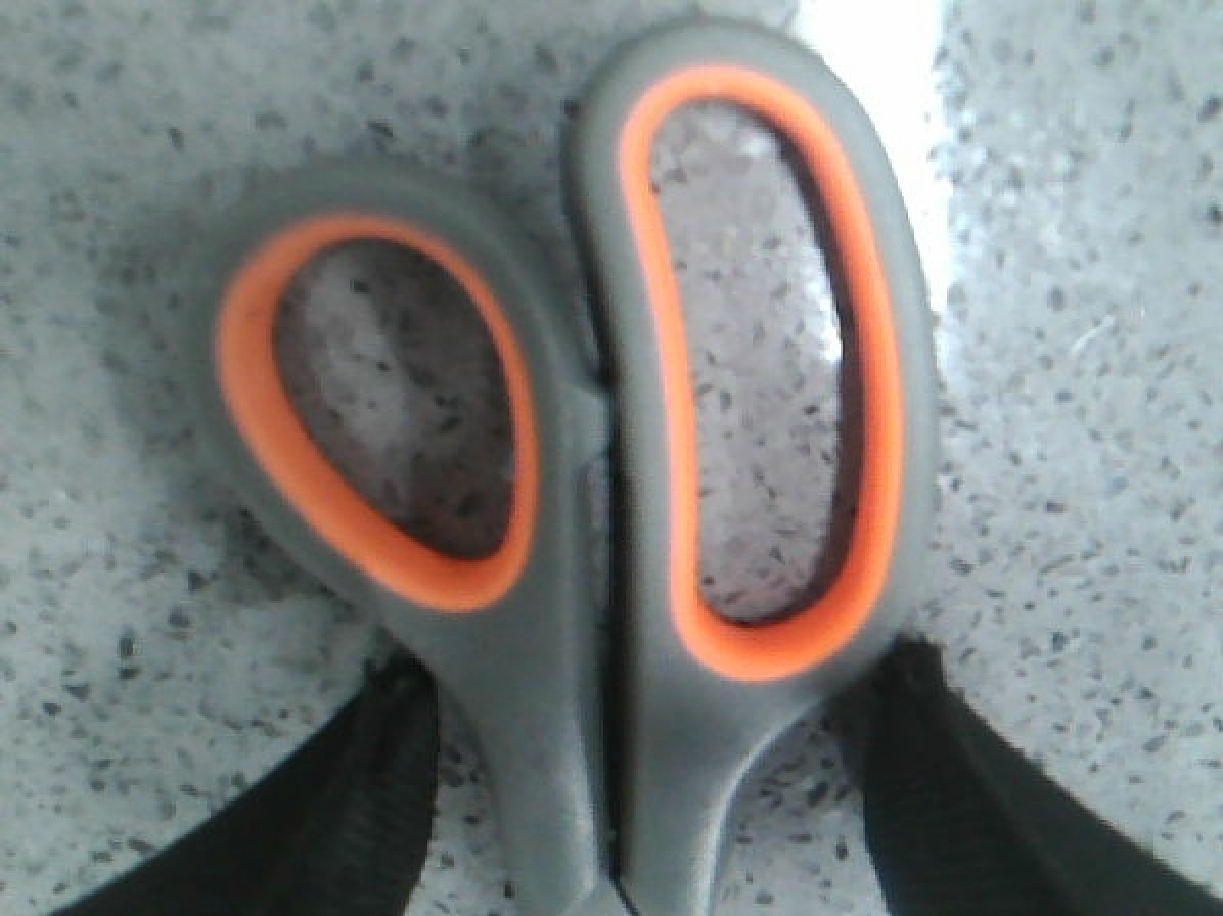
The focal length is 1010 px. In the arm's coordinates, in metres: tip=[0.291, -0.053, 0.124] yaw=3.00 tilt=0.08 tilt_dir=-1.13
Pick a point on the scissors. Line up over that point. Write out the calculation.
Scissors: at (620, 747)
Spot straight below the gripper: (652, 736)
Error right in the picture ≈ -0.004 m
Error up in the picture ≈ -0.002 m
Picture right, in the arm's axes = (cos(yaw), sin(yaw)) = (cos(3.00), sin(3.00)) = (-0.990, 0.141)
Picture up, in the arm's axes = (-sin(yaw), cos(yaw)) = (-0.141, -0.990)
Move = error right * picture right + error up * picture up = -0.004 * (-0.990, 0.141) + (-0.002) * (-0.141, -0.990) = (0.004, 0.001) m
Goal = tip + move = (0.291, -0.053) + (0.004, 0.001) = (0.295, -0.052) m
Length of the move = sqrt(0.004^2 + 0.001^2) = 0.004 m
Lined up already (within 0.02 m)? 0.004 < 0.02, so yes
